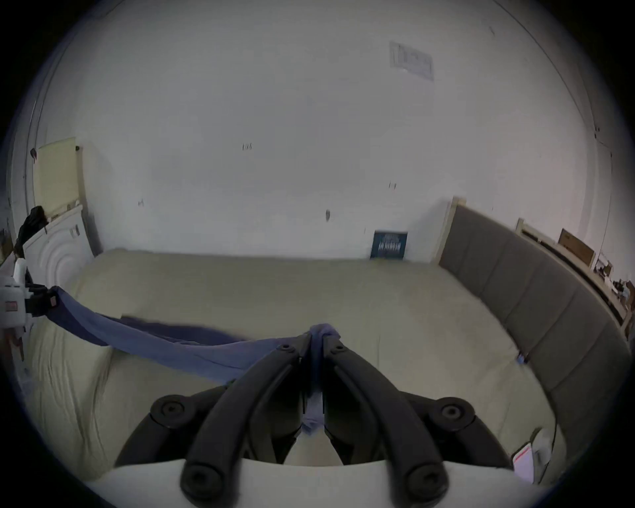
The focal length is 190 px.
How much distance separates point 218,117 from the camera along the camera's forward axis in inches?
21.71

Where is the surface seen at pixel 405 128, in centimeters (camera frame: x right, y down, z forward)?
(36.9, -52.5, 61.3)

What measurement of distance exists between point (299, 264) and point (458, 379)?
660 millimetres

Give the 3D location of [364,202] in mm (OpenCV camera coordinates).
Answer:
(200, -218, 761)

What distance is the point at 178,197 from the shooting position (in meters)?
0.681

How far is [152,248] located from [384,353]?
116.4 cm

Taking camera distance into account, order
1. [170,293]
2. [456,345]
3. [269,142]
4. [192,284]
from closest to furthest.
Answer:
[456,345] < [170,293] < [192,284] < [269,142]

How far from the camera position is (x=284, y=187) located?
2.342 feet

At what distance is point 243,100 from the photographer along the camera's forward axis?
53.0 centimetres

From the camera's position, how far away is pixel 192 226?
2.454ft

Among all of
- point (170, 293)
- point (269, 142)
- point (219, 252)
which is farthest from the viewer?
point (219, 252)

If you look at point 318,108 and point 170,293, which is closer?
point 170,293

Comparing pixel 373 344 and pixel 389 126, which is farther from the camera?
pixel 389 126

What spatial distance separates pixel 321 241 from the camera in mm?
830

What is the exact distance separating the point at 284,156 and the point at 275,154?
0.037 m

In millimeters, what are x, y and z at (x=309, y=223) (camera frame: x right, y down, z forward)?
(-34, -130, 789)

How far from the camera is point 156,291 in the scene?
1.652 ft

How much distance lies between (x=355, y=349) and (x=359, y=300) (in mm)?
186

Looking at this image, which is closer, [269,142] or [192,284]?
[192,284]

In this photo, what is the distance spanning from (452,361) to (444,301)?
25.2cm

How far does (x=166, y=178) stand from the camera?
0.633 m

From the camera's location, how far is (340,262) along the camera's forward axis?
0.789 meters

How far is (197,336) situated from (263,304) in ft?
0.691
